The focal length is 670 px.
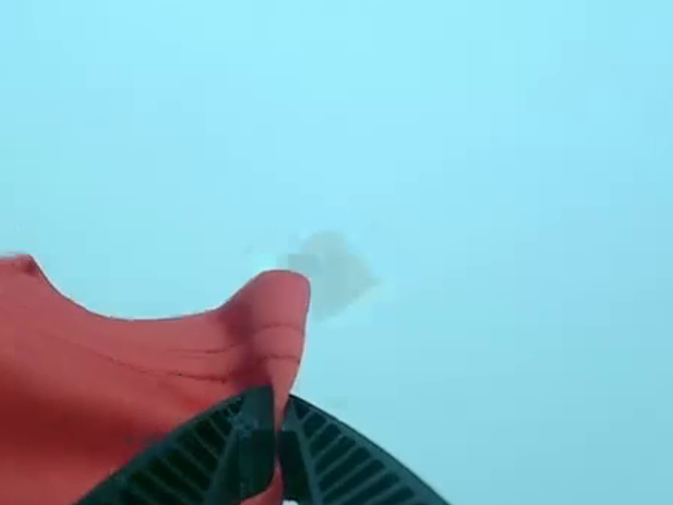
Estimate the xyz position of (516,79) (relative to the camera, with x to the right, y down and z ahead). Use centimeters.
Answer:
(10.4, -10.1, 39.9)

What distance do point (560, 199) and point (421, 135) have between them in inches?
3.45

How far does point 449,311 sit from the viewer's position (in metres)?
0.366

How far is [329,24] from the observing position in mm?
389

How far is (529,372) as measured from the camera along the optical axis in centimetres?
36.6

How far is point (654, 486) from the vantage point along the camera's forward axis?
364 mm

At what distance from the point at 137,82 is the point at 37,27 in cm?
6.5

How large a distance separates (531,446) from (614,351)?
0.072 metres

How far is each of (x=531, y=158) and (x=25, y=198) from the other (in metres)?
0.279

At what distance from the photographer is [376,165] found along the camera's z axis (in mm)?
376

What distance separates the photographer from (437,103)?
389 mm

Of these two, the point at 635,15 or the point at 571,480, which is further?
the point at 635,15

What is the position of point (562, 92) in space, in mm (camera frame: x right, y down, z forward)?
(132, -93, 401)

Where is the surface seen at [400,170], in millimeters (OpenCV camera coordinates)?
(36, -46, 377)

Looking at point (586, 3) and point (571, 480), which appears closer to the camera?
point (571, 480)

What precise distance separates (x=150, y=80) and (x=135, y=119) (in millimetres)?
24

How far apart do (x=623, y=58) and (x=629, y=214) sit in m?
0.095

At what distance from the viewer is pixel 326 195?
36.8 centimetres

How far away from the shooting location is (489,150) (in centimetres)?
38.8

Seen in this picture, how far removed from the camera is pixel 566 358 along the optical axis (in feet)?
1.215
